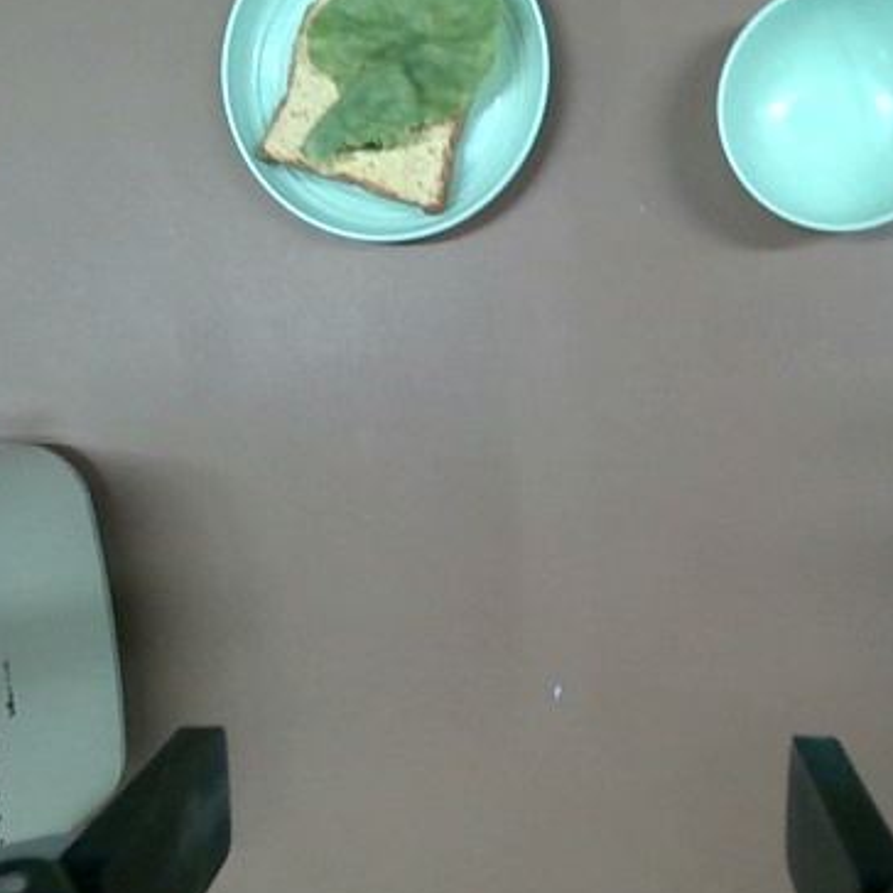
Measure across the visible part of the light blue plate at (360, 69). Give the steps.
True size ~ 19.7 cm
Edges: (224, 69), (548, 69)
Size in the image = 548 - 224 = 324 px
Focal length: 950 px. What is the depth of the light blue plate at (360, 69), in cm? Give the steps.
Distance = focal length * true size / size in the image = 950 * 19.7 / 324 = 57.8 cm
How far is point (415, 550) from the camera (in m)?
0.611
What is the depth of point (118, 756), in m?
0.617
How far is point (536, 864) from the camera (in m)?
0.626
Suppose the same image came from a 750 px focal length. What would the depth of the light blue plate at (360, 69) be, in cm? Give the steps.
Distance = focal length * true size / size in the image = 750 * 19.7 / 324 = 45.6 cm
